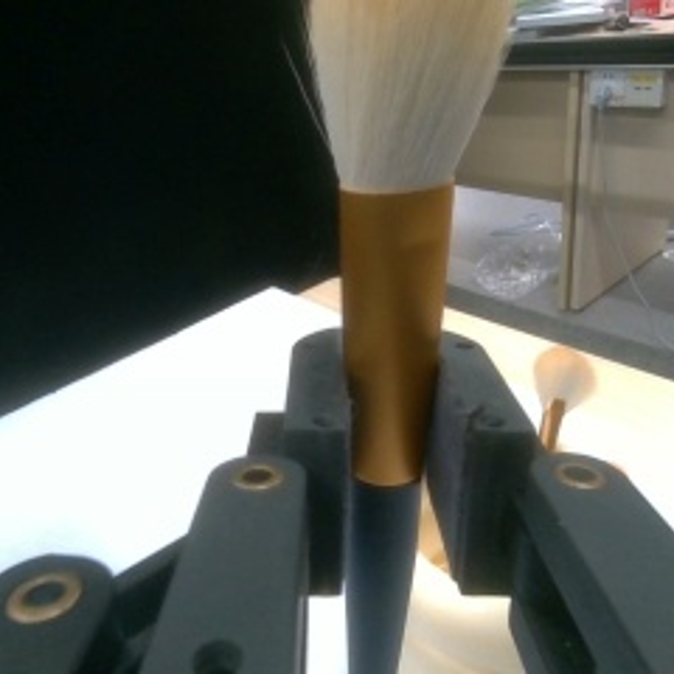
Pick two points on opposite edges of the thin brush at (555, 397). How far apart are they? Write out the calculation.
True span: about 2.1 cm
Opposite edges: (537, 397), (588, 397)
Span in the image = 588 - 537 = 51 px
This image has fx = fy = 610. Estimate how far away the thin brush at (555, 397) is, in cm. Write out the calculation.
Depth = focal length * true span / span in the image = 610 * 2.1 / 51 = 25.1 cm
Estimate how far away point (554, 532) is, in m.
0.063
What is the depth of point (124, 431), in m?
0.476
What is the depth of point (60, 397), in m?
0.534
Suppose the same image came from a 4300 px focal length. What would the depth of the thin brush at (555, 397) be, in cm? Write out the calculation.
Depth = focal length * true span / span in the image = 4300 * 2.1 / 51 = 177.1 cm
